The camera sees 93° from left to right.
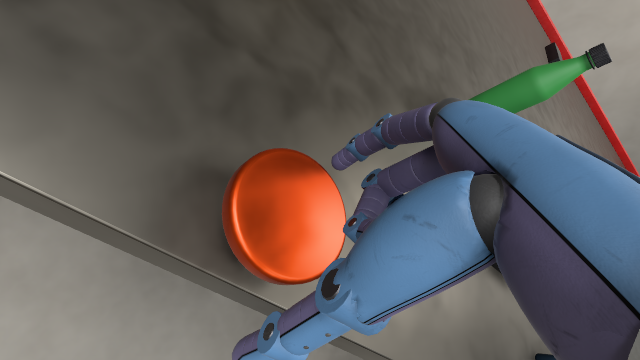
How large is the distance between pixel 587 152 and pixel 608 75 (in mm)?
3607

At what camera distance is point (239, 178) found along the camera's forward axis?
0.582 feet

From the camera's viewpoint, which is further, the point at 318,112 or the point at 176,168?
the point at 318,112

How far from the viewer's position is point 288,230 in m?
0.187

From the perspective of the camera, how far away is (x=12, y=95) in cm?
15.4

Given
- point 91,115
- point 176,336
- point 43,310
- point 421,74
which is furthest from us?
point 176,336

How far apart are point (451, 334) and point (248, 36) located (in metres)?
0.356

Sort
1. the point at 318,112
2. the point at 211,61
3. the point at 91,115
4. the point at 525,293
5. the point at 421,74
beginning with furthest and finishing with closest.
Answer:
1. the point at 421,74
2. the point at 318,112
3. the point at 211,61
4. the point at 91,115
5. the point at 525,293

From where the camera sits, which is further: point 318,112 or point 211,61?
point 318,112

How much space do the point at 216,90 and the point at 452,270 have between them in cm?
20.8

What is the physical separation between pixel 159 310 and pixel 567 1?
3.241 meters

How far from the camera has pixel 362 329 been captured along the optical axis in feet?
0.344

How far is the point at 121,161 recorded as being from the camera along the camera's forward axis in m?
0.175

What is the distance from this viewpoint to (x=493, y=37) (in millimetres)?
838

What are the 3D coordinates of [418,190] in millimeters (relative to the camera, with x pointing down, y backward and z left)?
(3, -91, -29)

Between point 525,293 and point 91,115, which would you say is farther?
point 91,115

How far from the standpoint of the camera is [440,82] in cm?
50.7

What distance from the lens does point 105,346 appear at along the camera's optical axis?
862 mm

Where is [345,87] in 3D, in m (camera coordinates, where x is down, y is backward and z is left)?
(-0.102, -0.334, -0.028)

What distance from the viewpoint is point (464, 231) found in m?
0.078

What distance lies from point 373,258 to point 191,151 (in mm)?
157

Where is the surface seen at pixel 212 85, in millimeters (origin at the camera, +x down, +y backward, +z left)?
(-71, -229, 81)

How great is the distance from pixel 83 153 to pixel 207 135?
0.235 ft
